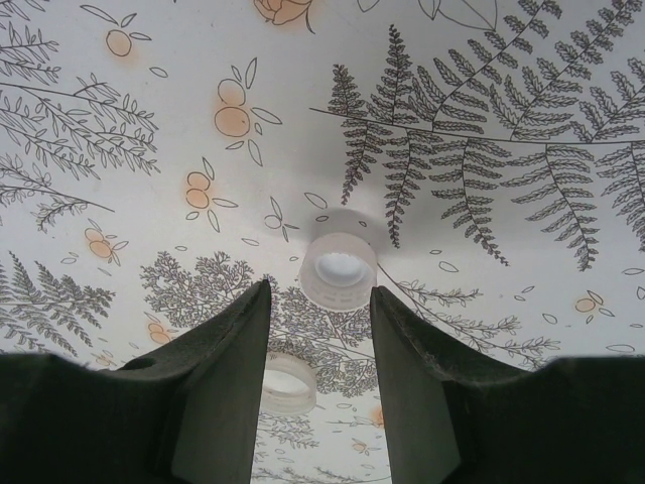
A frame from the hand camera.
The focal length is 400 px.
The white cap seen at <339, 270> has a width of 3.2 centimeters.
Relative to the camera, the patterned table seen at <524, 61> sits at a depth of 11.5 centimeters.
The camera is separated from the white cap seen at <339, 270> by 16.7 centimeters.
